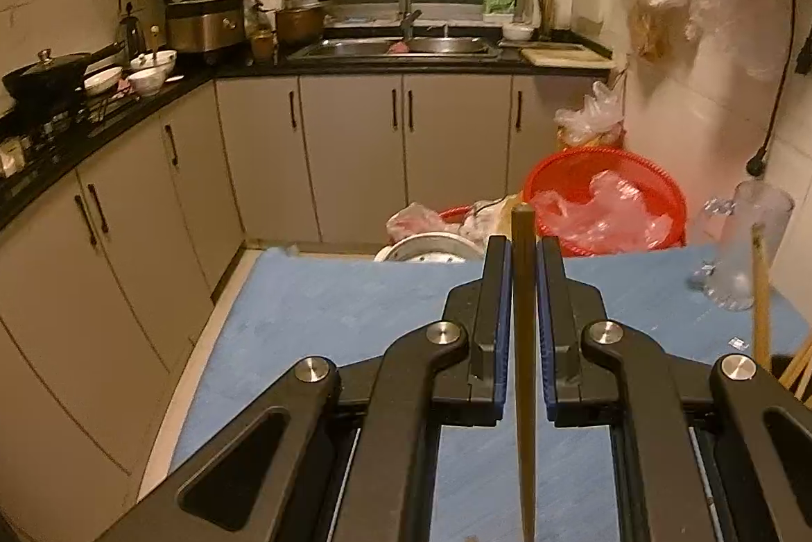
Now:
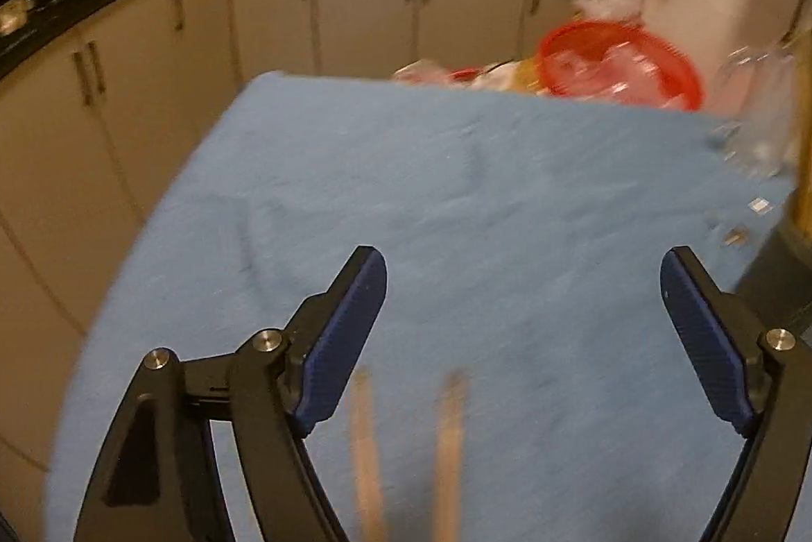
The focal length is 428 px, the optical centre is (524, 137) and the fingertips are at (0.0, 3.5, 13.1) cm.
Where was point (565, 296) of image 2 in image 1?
[563, 463]
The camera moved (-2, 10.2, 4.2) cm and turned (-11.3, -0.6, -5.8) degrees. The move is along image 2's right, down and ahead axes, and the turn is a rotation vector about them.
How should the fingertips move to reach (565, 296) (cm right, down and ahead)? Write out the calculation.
Match in image 1: (563, 463)
Lens distortion: too large to triangulate
Estimated depth ≈ 28.0 cm
Right of the camera ≈ 2.8 cm
Down from the camera ≈ 11.0 cm
Offset = (right, down, depth) - fingertips = (2.8, 11.0, 28.0) - (0.0, 3.5, 13.1) = (2.8, 7.5, 14.9) cm
Between the fingers? no
